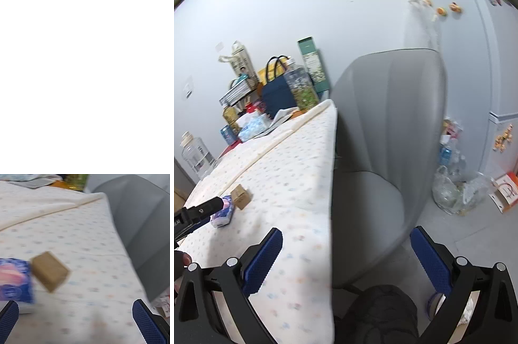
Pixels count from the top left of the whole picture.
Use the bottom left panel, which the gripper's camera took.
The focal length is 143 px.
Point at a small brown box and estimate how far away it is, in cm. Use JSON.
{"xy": [50, 270], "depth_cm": 17.1}
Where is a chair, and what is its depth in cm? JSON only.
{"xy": [151, 222], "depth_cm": 48.4}
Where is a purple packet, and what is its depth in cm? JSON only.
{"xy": [9, 282], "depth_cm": 14.9}
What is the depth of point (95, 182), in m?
0.890
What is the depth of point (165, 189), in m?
0.884
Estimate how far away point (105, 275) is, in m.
0.235
